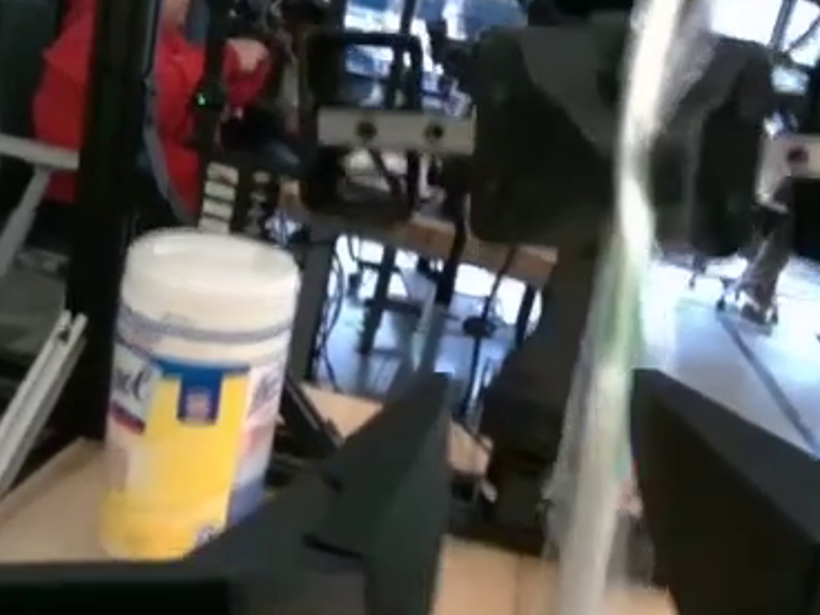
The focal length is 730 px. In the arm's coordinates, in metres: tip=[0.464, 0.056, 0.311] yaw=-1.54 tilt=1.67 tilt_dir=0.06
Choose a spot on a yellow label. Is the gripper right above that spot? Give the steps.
Yellow label: pixel (201, 393)
Spot straight below the gripper: below the picture
Offset right in the picture: about -0.149 m
Offset up in the picture: about 0.297 m
Picture right, in the arm's axes = (cos(yaw), sin(yaw)) = (cos(-1.54), sin(-1.54)) = (0.031, -1.000)
Picture up, in the arm's axes = (-sin(yaw), cos(yaw)) = (1.000, 0.031)
Move = offset right * picture right + offset up * picture up = -0.149 * (0.031, -1.000) + 0.297 * (1.000, 0.031) = (0.292, 0.158) m
Goal = tip + move = (0.464, 0.056) + (0.292, 0.158) = (0.756, 0.214) m
Distance to move = sqrt(0.292^2 + 0.158^2) = 0.332 m
Lined up (within 0.02 m)? 0.332 >= 0.02, so no
